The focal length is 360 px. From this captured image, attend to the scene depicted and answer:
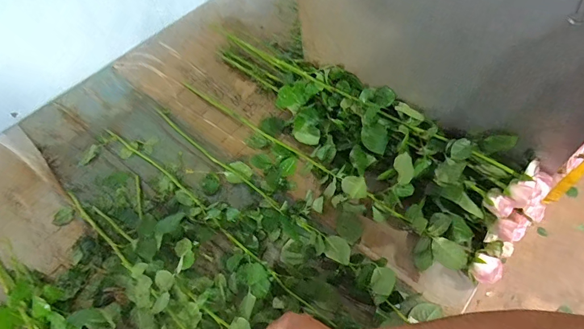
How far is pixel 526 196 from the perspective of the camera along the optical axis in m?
0.529

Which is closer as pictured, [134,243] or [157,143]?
[134,243]

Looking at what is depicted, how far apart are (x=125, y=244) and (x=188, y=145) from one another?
23.8 centimetres

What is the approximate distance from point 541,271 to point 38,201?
151.1 centimetres

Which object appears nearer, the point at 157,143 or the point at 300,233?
the point at 300,233

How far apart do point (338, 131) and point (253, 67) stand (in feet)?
0.894

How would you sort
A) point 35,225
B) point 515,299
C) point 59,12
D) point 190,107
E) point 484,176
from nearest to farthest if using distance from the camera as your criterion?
1. point 484,176
2. point 35,225
3. point 190,107
4. point 59,12
5. point 515,299

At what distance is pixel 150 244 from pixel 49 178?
0.976 feet

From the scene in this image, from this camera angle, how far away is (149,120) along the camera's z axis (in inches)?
32.35

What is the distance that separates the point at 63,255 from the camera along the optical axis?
25.65 inches

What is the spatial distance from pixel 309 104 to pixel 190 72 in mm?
347

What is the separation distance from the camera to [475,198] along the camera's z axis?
23.09 inches

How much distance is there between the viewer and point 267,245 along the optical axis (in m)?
0.644

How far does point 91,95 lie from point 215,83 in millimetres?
306

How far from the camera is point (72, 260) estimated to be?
647 millimetres

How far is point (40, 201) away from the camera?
0.714 meters

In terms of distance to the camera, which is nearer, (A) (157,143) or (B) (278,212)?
(B) (278,212)

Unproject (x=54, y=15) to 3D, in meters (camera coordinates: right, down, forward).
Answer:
(-0.610, -0.384, 0.932)

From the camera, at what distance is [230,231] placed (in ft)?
2.147

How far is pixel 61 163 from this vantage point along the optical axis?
76.5 cm

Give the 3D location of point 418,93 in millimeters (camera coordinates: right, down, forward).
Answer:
(219, -124, 628)

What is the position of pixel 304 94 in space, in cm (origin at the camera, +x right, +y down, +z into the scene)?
(2.5, -14.3, 74.6)

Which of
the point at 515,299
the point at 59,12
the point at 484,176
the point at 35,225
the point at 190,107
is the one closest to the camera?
the point at 484,176
